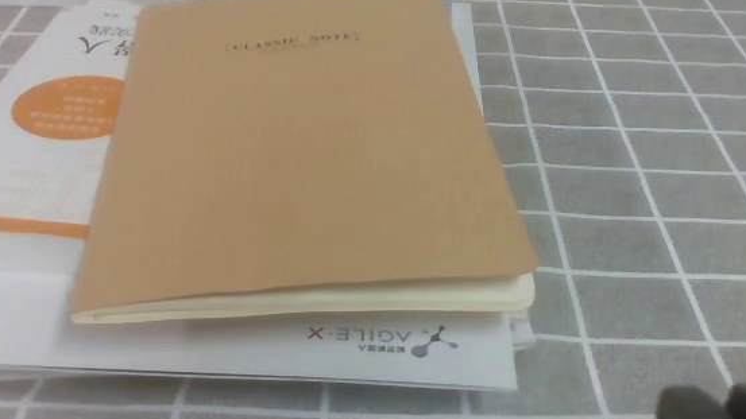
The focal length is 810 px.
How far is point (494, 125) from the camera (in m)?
0.41
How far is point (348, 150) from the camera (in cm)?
29.5
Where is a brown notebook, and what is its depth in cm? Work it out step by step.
Location: (301, 146)
Edge pixels: (107, 160), (485, 127)
Size in pixels = sqrt((485 - 107)^2 + (160 - 127)^2) = 379 px
Physical size ≈ 13.7 cm
Distance from the camera = focal length * physical size / size in pixels = 810 * 13.7 / 379 = 29.3 cm
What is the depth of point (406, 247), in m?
0.26
